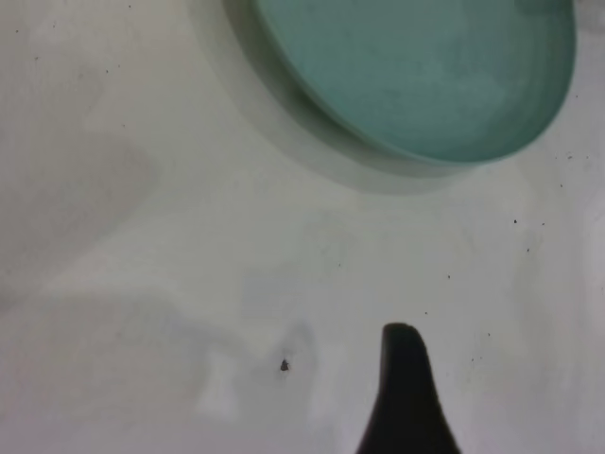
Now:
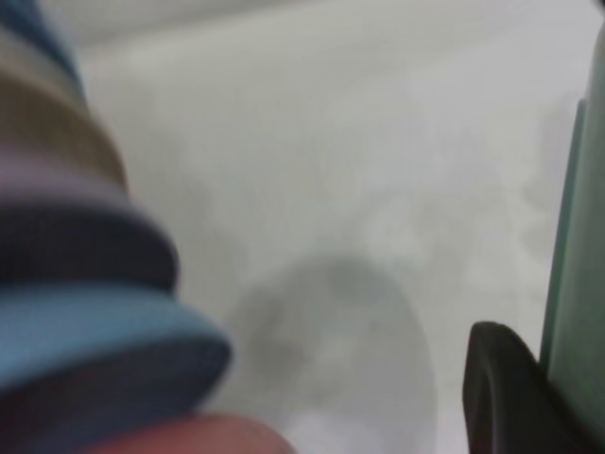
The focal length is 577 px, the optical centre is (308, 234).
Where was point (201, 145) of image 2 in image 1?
out of view
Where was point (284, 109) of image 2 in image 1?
out of view
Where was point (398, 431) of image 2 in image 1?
[272, 260]
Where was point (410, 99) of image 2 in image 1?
out of view
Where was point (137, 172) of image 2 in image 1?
out of view
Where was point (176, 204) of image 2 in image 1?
out of view
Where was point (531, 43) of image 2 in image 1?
out of view
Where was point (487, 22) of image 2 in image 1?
out of view
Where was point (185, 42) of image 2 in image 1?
out of view
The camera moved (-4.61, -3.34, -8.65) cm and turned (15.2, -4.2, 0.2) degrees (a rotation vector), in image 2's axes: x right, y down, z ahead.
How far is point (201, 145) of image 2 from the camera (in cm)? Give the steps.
In image 1: out of view, so can't triangulate
Depth ≈ 37.4 cm
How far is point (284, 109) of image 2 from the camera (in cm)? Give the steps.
In image 1: out of view, so can't triangulate
Depth ≈ 38.7 cm
